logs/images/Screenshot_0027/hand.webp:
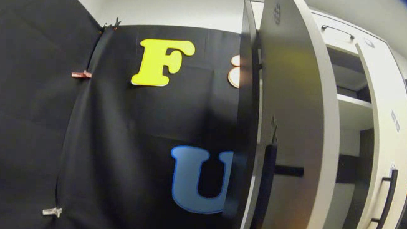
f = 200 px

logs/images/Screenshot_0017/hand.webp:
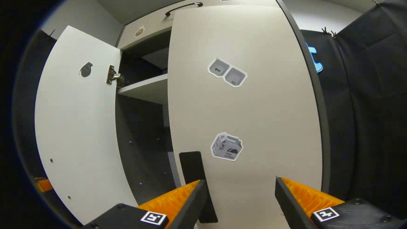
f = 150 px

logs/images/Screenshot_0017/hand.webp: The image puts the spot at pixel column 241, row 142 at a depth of 23.7 cm.
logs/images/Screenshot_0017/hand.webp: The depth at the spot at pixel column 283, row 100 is 22.2 cm.
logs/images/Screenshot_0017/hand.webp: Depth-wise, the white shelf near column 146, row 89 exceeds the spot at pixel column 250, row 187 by 19.4 cm.
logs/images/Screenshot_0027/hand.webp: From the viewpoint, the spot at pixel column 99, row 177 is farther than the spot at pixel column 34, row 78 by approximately 23.1 cm.
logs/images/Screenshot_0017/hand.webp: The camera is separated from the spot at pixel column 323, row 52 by 71.0 cm.
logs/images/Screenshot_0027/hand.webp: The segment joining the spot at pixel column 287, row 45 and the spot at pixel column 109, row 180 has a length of 84.8 cm.
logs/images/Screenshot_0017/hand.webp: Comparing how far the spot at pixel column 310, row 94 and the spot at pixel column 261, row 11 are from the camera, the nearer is the spot at pixel column 310, row 94.
